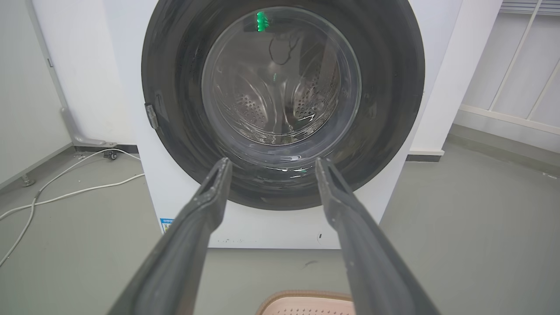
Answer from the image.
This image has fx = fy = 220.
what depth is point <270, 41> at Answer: About 15.7 in.
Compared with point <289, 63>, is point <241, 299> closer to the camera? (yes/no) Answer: no
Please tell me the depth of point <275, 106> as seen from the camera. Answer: Maybe 19.3 in.
